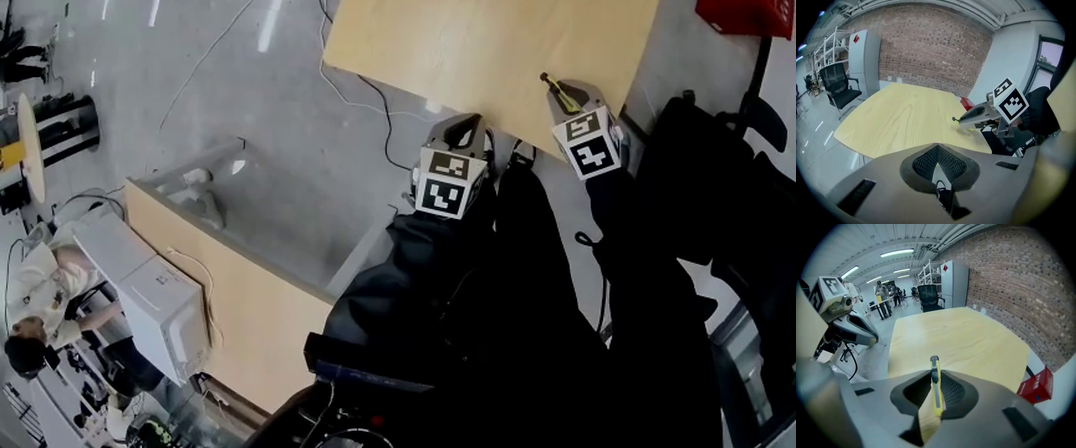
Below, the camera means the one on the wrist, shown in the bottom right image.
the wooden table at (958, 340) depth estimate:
0.23 m
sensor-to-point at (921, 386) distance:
0.07 m
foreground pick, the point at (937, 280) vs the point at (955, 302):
The point at (955, 302)
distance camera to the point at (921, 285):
1.32 m
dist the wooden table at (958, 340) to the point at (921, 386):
0.19 m
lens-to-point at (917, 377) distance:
0.07 m
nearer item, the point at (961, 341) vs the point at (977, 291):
The point at (961, 341)
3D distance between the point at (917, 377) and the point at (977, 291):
1.97 m
